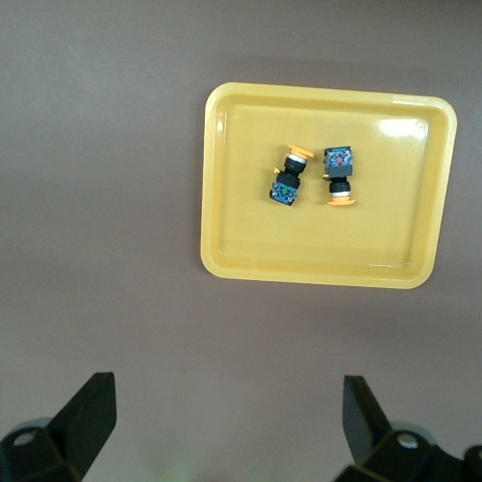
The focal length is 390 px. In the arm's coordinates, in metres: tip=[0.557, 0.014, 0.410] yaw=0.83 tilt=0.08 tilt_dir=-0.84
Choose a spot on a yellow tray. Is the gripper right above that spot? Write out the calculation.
Yellow tray: at (247, 222)
Where the gripper would land: (250, 228)
Gap right in the image ≈ -0.004 m
Gap up in the image ≈ 0.009 m
Image right, in the arm's axes = (cos(yaw), sin(yaw)) = (cos(0.83), sin(0.83)) = (0.675, 0.738)
Image up, in the arm's axes = (-sin(yaw), cos(yaw)) = (-0.738, 0.675)
Move = gap right * image right + gap up * image up = -0.004 * (0.675, 0.738) + 0.009 * (-0.738, 0.675) = (-0.009, 0.003) m
New position = tip + move = (0.557, 0.014) + (-0.009, 0.003) = (0.548, 0.017) m
Length of the move = sqrt((-0.009)^2 + 0.003^2) = 0.009 m
Lined up (within 0.02 m)? 0.009 < 0.02, so yes
